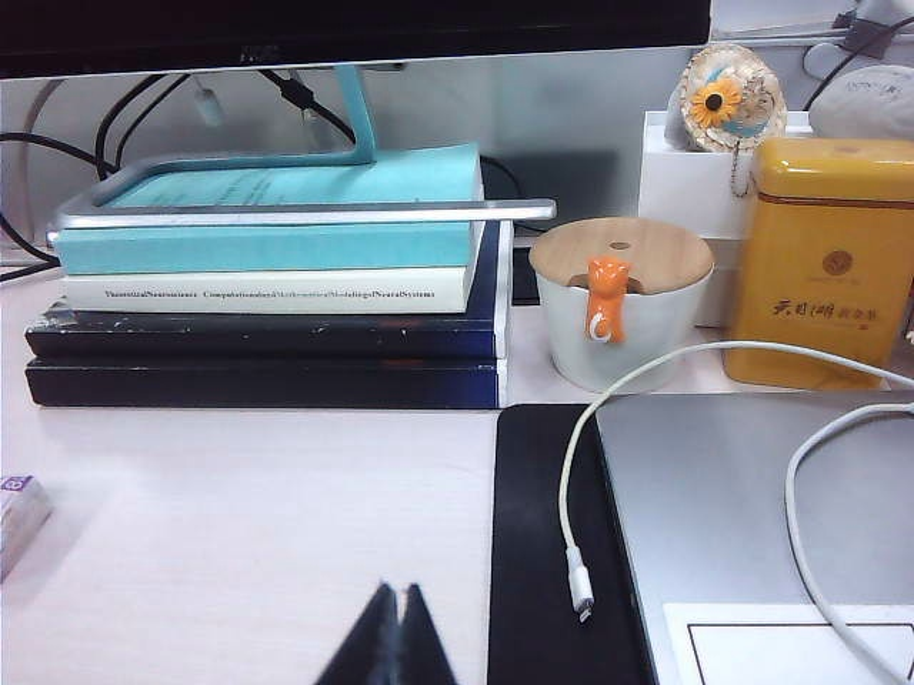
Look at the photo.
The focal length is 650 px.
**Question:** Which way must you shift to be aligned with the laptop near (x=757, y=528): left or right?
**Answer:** Right!

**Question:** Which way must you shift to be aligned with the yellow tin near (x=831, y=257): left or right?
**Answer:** Right!

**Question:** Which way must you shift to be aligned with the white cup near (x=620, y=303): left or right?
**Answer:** Right!

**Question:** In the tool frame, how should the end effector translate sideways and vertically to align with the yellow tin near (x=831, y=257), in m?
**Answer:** 0.198 m right; 0.062 m down.

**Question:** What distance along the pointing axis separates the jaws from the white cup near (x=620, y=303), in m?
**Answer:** Approximately 0.237 m.

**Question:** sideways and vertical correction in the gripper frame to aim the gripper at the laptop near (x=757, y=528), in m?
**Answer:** 0.126 m right; 0.123 m down.

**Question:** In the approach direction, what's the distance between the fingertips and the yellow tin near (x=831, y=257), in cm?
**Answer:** 26.0 cm forward.

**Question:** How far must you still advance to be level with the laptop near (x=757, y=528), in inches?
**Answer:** Approximately 5.0 in.

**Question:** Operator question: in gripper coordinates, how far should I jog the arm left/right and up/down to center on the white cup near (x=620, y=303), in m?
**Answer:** 0.085 m right; 0.078 m down.

